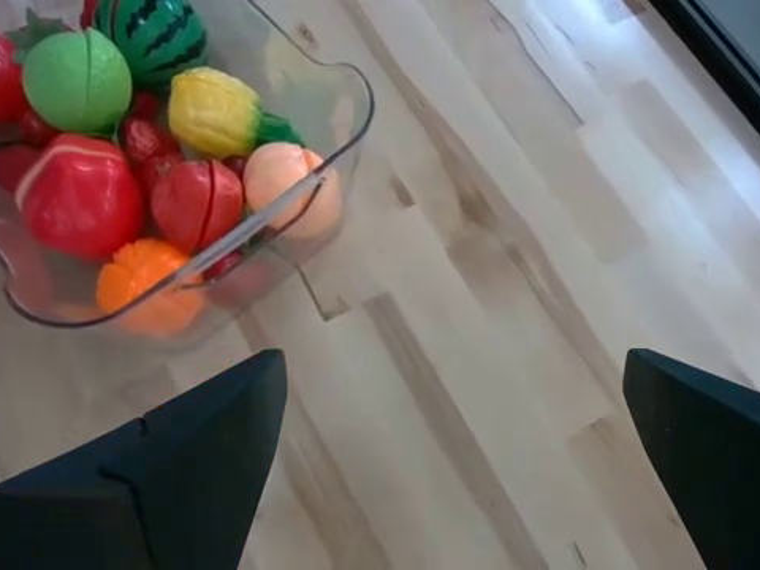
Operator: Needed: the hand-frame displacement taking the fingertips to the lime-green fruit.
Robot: 0.187 metres left / 0.062 metres up / 0.186 metres forward
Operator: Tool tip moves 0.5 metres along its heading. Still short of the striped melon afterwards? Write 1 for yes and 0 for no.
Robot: 0
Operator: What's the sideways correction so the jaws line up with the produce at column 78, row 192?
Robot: 0.179 metres left
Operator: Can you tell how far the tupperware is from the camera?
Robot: 0.357 metres
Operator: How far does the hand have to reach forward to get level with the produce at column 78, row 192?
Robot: 0.154 metres
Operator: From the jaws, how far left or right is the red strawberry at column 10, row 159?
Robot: 0.237 metres left
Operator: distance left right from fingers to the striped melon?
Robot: 0.159 metres left
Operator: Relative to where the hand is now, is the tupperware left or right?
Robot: left
